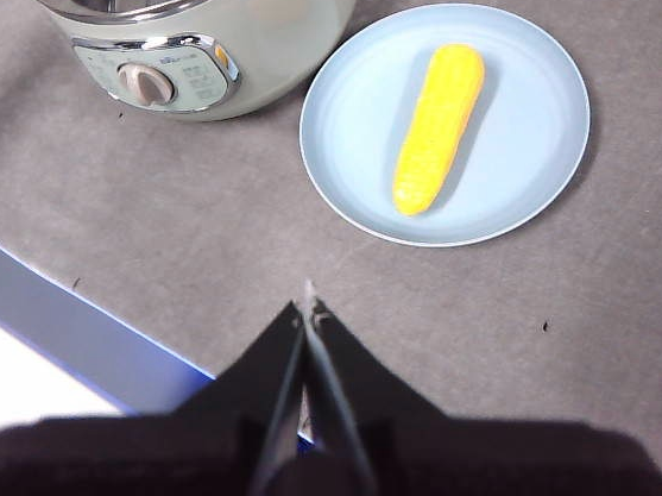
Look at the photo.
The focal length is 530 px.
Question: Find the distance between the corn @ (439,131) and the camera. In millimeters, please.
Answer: 363

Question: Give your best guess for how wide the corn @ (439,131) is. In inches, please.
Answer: 1.4

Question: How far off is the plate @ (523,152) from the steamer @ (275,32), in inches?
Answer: 7.6

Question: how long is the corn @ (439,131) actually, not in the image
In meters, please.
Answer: 0.129

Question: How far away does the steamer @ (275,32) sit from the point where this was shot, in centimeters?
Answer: 37.6

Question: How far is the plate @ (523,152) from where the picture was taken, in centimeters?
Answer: 37.8

